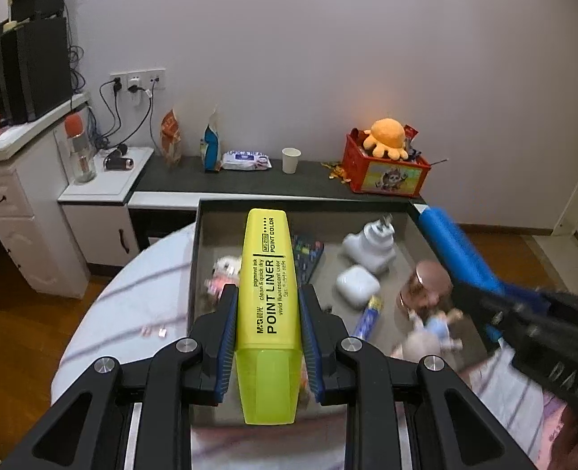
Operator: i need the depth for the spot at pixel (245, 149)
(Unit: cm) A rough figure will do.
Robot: 115
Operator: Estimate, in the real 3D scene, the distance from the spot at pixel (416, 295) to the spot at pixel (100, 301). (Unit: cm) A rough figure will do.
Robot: 34
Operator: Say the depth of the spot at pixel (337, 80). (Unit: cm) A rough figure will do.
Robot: 98
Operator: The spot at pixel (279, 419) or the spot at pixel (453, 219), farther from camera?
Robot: spot at pixel (453, 219)
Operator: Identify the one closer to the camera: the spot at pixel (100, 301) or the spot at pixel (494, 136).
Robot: spot at pixel (100, 301)
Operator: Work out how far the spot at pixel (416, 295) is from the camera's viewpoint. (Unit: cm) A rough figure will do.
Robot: 26
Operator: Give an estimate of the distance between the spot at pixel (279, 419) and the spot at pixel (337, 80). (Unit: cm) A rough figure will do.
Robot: 115
